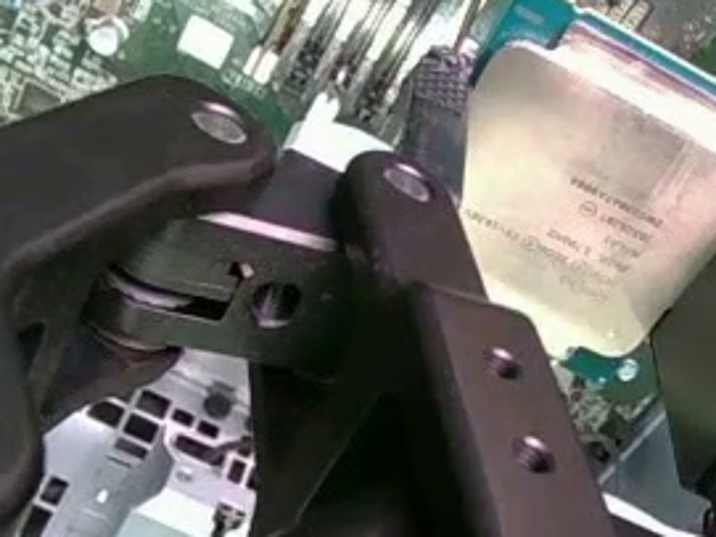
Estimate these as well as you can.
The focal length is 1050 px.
Less than 20 cm from the camera: is that where the point at (x=19, y=268) is?
=> yes
Work out which of the point at (x=91, y=33) and the point at (x=545, y=54) is closer to the camera. Reply in plain English.
=> Measured from the camera, the closer of the point at (x=91, y=33) and the point at (x=545, y=54) is the point at (x=545, y=54).
What's the spatial distance between the point at (x=603, y=234) and the point at (x=439, y=535)? Reply in plain English.
=> The distance of the point at (x=603, y=234) from the point at (x=439, y=535) is about 8.1 cm.
how far away is the point at (x=439, y=535) from the camera in this shot
Reply in plain English.
=> The camera sees the point at (x=439, y=535) at a depth of 7.4 cm.
Estimate the distance from the camera to the point at (x=14, y=99). Reply in plain English.
=> The point at (x=14, y=99) lies at roughly 33.1 cm from the camera.
